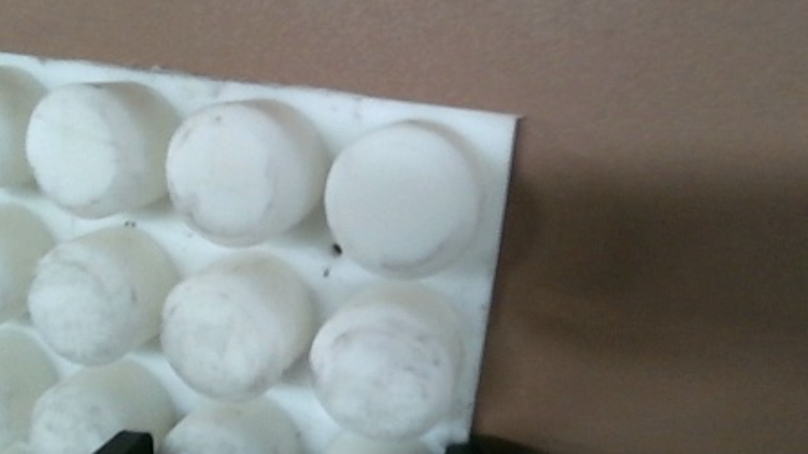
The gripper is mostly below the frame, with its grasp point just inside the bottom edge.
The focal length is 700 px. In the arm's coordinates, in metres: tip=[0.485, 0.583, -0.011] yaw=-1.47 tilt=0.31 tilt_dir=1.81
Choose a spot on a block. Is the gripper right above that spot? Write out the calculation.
Block: at (242, 272)
Going straight down, the gripper lands at: (306, 452)
Error right in the picture ≈ -0.006 m
Error up in the picture ≈ 0.048 m
Picture right, in the arm's axes = (cos(yaw), sin(yaw)) = (cos(-1.47), sin(-1.47)) = (0.101, -0.995)
Picture up, in the arm's axes = (-sin(yaw), cos(yaw)) = (0.995, 0.101)
Move = error right × picture right + error up × picture up = -0.006 × (0.101, -0.995) + 0.048 × (0.995, 0.101) = (0.047, 0.011) m
Goal = tip + move = (0.485, 0.583) + (0.047, 0.011) = (0.532, 0.594) m
Length of the move = √(0.047² + 0.011²) = 0.048 m
Lined up (within 0.02 m)? 0.048 ≥ 0.02, so no
